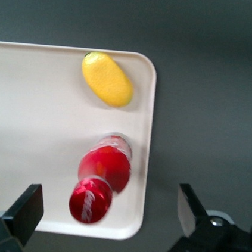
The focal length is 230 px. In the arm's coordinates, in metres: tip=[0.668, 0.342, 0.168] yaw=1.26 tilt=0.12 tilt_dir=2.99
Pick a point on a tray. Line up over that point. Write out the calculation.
Tray: pixel (18, 145)
Where the gripper would land: (110, 178)
Error right in the image: about -0.150 m
Error up in the image: about 0.002 m
Image right, in the arm's axes = (cos(yaw), sin(yaw)) = (cos(1.26), sin(1.26)) = (0.306, 0.952)
Image up, in the arm's axes = (-sin(yaw), cos(yaw)) = (-0.952, 0.306)
Move = error right * image right + error up * image up = -0.150 * (0.306, 0.952) + 0.002 * (-0.952, 0.306) = (-0.048, -0.142) m
New position = tip + move = (0.668, 0.342) + (-0.048, -0.142) = (0.620, 0.200) m
Distance to move = sqrt((-0.048)^2 + (-0.142)^2) = 0.150 m
Already lined up (within 0.02 m)? 0.150 >= 0.02, so no
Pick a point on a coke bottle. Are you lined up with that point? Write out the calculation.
Coke bottle: pixel (100, 178)
Where the gripper would land: (110, 178)
Error right in the image: about -0.008 m
Error up in the image: about 0.001 m
Image right, in the arm's axes = (cos(yaw), sin(yaw)) = (cos(1.26), sin(1.26)) = (0.306, 0.952)
Image up, in the arm's axes = (-sin(yaw), cos(yaw)) = (-0.952, 0.306)
Move = error right * image right + error up * image up = -0.008 * (0.306, 0.952) + 0.001 * (-0.952, 0.306) = (-0.003, -0.007) m
New position = tip + move = (0.668, 0.342) + (-0.003, -0.007) = (0.665, 0.335) m
Distance to move = sqrt((-0.003)^2 + (-0.007)^2) = 0.008 m
Lined up (within 0.02 m)? 0.008 < 0.02, so yes
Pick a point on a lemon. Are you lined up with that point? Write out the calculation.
Lemon: pixel (106, 79)
Where the gripper would land: (110, 178)
Error right in the image: about -0.013 m
Error up in the image: about 0.092 m
Image right, in the arm's axes = (cos(yaw), sin(yaw)) = (cos(1.26), sin(1.26)) = (0.306, 0.952)
Image up, in the arm's axes = (-sin(yaw), cos(yaw)) = (-0.952, 0.306)
Move = error right * image right + error up * image up = -0.013 * (0.306, 0.952) + 0.092 * (-0.952, 0.306) = (-0.092, 0.016) m
New position = tip + move = (0.668, 0.342) + (-0.092, 0.016) = (0.576, 0.358) m
Distance to move = sqrt((-0.092)^2 + 0.016^2) = 0.093 m
Lined up (within 0.02 m)? 0.093 >= 0.02, so no
